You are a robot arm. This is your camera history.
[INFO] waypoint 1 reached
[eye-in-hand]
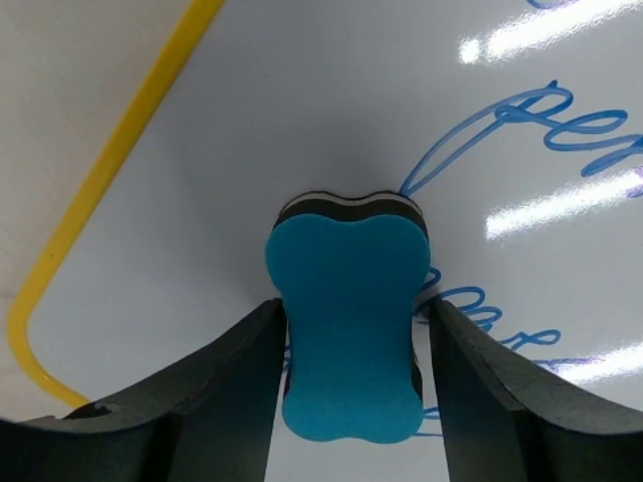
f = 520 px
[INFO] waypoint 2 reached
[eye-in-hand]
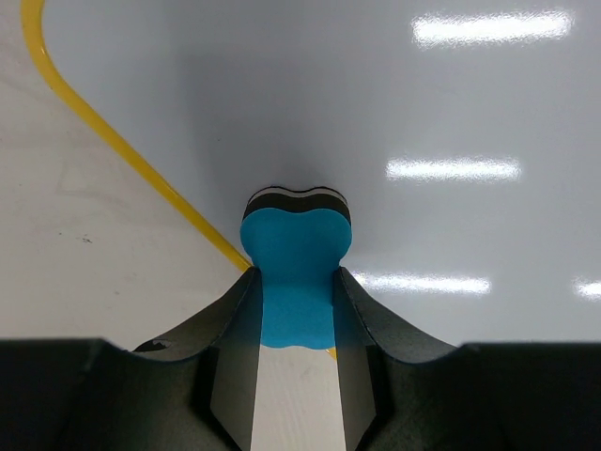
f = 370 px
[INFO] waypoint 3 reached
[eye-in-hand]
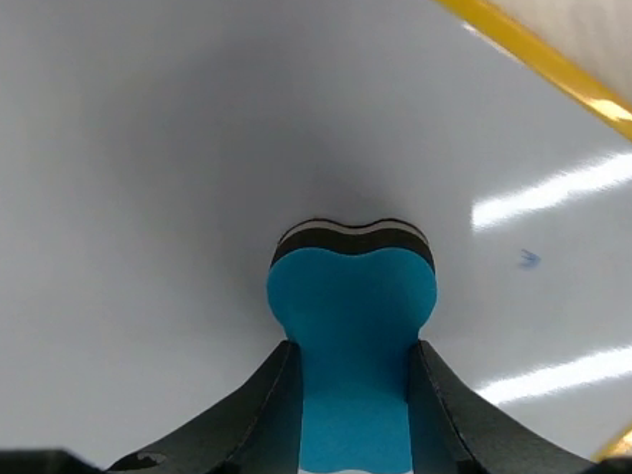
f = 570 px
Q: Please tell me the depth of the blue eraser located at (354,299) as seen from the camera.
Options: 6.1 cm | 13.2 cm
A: 13.2 cm
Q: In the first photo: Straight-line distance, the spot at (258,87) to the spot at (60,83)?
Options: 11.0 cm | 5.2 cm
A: 5.2 cm
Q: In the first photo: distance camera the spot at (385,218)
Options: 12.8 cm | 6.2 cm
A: 12.8 cm
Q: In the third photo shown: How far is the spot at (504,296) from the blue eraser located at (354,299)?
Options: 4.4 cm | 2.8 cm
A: 4.4 cm
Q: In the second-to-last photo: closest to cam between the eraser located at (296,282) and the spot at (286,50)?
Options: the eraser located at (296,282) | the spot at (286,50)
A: the spot at (286,50)
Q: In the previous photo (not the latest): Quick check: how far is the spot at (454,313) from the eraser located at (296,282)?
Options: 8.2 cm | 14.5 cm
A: 8.2 cm
